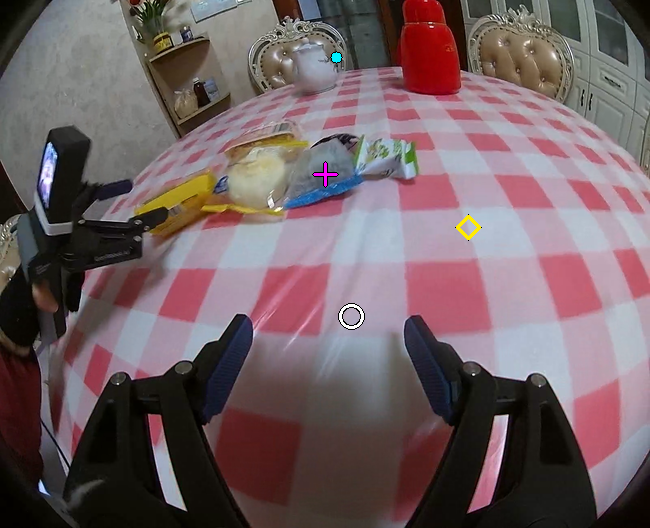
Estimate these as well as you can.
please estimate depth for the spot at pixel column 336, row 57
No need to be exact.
104 cm
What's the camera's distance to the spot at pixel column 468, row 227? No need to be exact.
18 cm
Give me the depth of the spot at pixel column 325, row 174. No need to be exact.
23 cm
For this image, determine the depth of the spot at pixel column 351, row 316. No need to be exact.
16 cm
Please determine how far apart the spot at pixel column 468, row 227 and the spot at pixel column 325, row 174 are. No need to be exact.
14 cm
